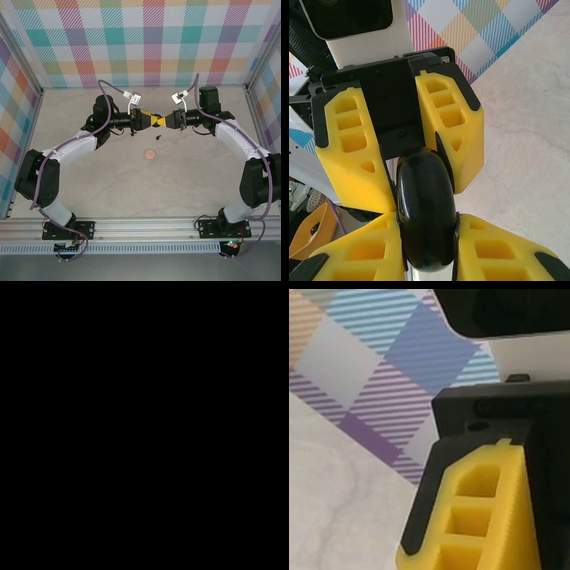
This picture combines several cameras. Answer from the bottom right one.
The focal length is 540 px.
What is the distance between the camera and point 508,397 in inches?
6.03

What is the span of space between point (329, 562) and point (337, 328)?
0.332m

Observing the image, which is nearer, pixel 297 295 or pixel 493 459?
pixel 493 459

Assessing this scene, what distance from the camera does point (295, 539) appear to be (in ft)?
1.587

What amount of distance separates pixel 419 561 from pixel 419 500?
0.057 ft

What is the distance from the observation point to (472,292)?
13.6cm

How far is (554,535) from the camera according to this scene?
6.50 inches

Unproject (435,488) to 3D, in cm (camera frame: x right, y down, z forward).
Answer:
(0.2, 1.5, 13.4)

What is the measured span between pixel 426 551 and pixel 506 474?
0.027 meters

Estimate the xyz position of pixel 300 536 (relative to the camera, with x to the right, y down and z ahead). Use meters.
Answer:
(-0.113, 0.096, 0.491)

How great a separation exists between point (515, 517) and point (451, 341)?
1.850 ft

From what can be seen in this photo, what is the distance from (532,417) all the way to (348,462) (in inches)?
19.16

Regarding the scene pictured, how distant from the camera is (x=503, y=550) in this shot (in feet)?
0.384

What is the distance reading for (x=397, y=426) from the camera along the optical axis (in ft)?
2.388

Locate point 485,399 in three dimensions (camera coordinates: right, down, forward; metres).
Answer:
(0.016, -0.008, 0.155)

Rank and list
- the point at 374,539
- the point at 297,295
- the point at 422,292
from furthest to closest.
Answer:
1. the point at 297,295
2. the point at 422,292
3. the point at 374,539

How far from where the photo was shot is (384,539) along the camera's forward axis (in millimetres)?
550

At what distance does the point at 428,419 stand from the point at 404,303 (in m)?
0.146

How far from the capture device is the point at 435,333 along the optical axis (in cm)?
67.7

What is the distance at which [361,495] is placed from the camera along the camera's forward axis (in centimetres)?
58.5

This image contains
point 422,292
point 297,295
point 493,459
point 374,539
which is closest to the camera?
point 493,459

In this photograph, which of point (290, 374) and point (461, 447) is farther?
point (290, 374)
